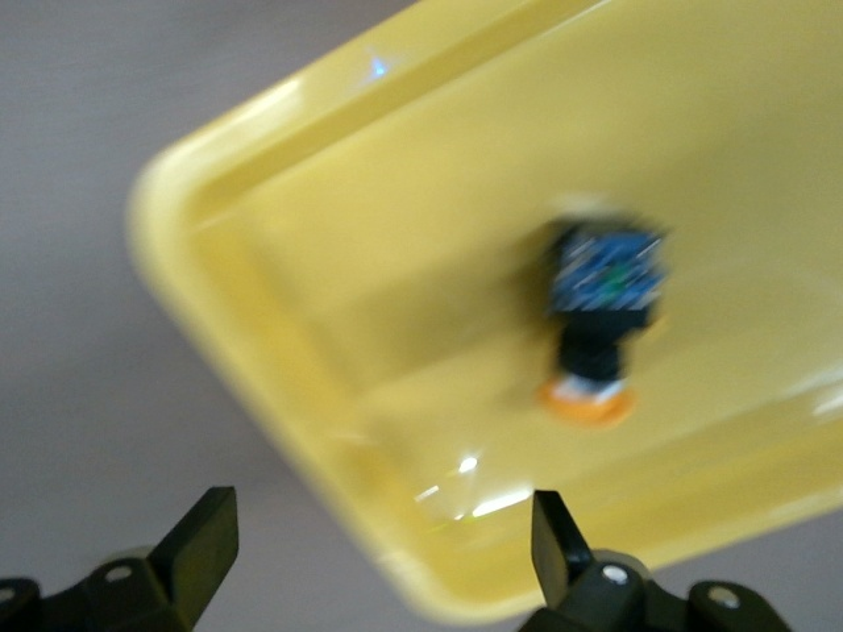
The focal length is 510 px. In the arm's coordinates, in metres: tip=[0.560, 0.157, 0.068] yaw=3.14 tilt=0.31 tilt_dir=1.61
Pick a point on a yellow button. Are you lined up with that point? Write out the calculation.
Yellow button: at (601, 328)
Spot straight below the gripper: (396, 378)
Error right in the image: about 0.081 m
Error up in the image: about 0.036 m
Image right, in the arm's axes = (cos(yaw), sin(yaw)) = (cos(3.14), sin(3.14)) = (-1.000, 0.002)
Image up, in the arm's axes = (-sin(yaw), cos(yaw)) = (-0.002, -1.000)
Move = error right * image right + error up * image up = 0.081 * (-1.000, 0.002) + 0.036 * (-0.002, -1.000) = (-0.081, -0.036) m
Goal = tip + move = (0.560, 0.157) + (-0.081, -0.036) = (0.479, 0.121) m
Distance to move = sqrt((-0.081)^2 + (-0.036)^2) = 0.089 m
Lined up (within 0.02 m)? 0.089 >= 0.02, so no
